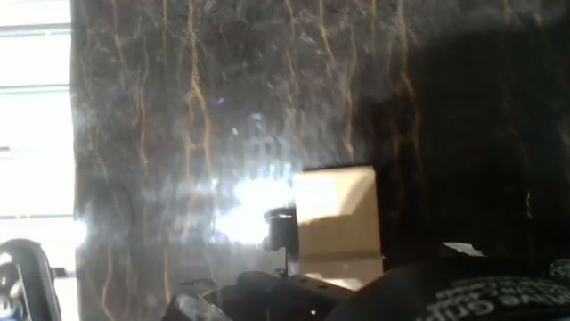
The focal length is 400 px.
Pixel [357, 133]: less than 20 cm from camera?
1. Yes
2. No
2. No
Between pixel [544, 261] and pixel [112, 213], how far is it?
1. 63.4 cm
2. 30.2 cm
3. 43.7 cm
2. 30.2 cm
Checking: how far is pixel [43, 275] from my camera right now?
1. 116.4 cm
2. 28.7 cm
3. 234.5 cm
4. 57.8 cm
2. 28.7 cm
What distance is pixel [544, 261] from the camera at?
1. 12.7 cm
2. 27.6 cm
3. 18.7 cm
2. 27.6 cm
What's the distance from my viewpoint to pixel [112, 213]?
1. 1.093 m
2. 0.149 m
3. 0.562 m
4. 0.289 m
4. 0.289 m
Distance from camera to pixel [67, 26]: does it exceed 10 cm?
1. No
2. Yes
2. Yes
